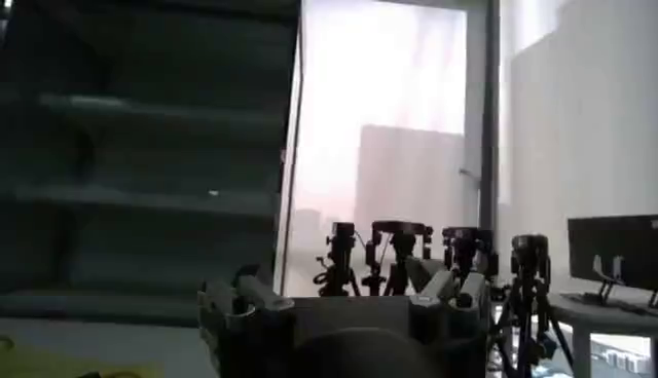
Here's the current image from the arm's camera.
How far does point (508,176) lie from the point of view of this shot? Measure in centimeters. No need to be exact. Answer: 190 centimeters
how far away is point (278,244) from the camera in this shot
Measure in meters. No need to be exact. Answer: 1.10 meters
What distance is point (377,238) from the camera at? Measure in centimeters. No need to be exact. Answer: 137 centimeters
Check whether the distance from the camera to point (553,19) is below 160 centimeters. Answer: no
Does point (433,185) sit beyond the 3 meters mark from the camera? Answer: no
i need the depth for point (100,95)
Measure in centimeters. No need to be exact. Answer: 156 centimeters
